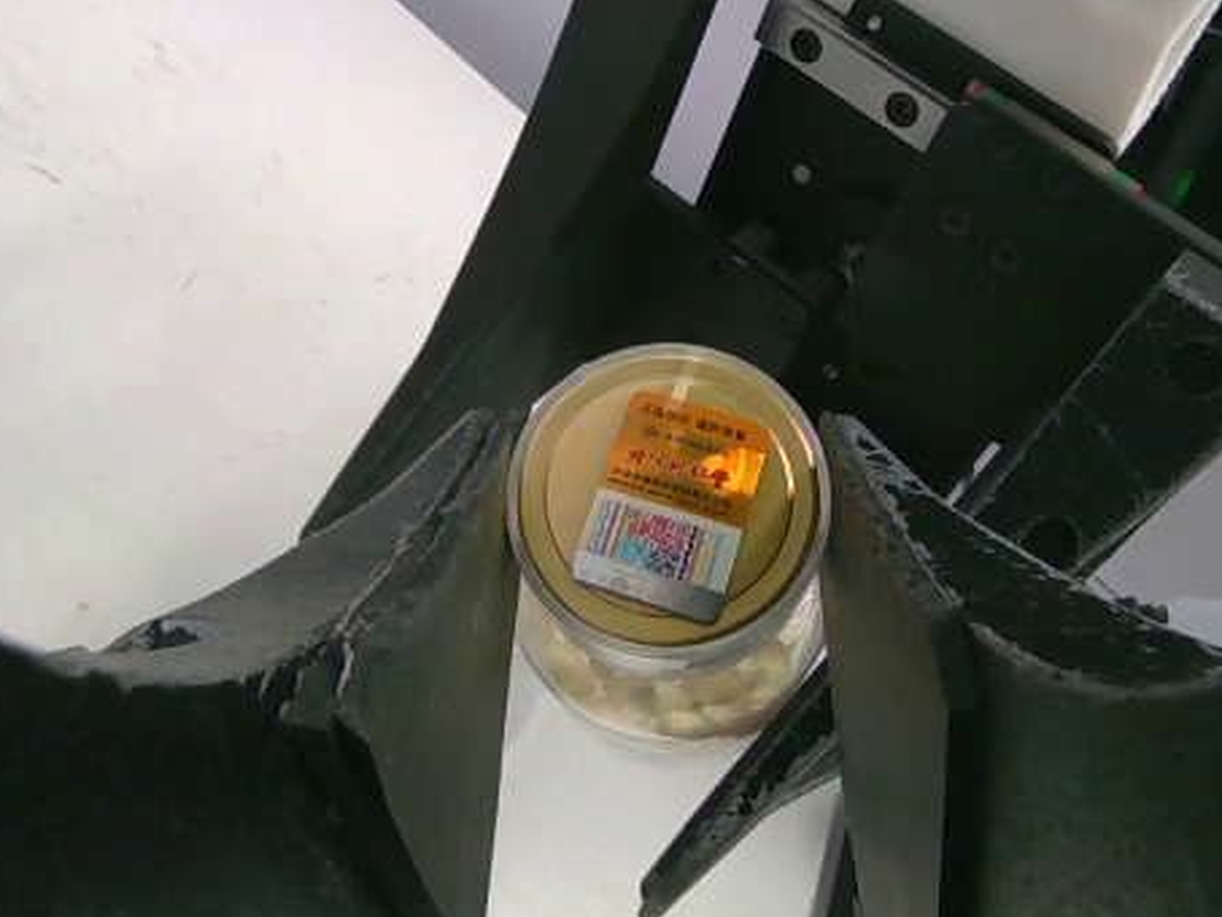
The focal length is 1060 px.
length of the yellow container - 53 mm
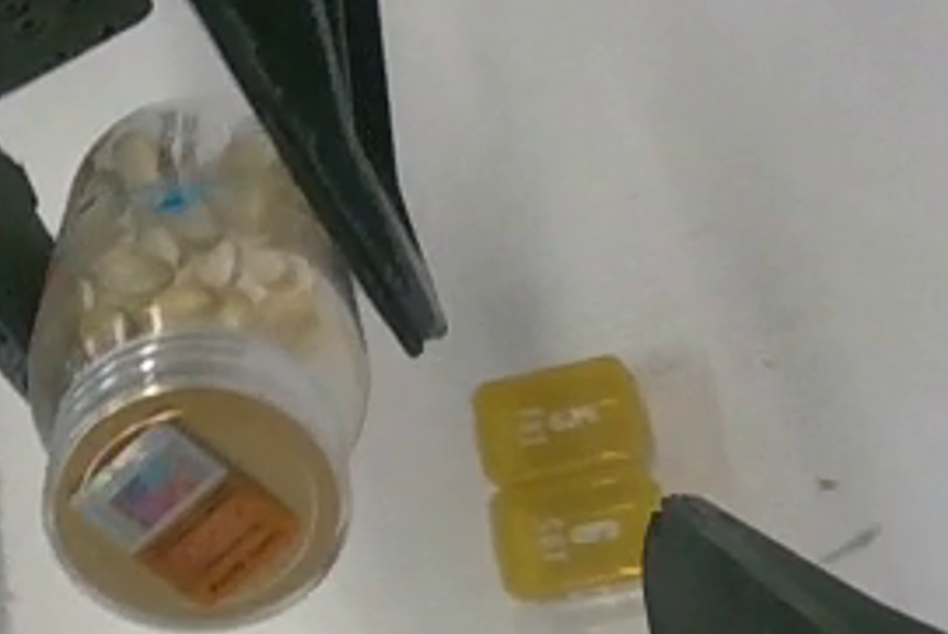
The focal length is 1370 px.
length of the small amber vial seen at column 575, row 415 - 42 mm
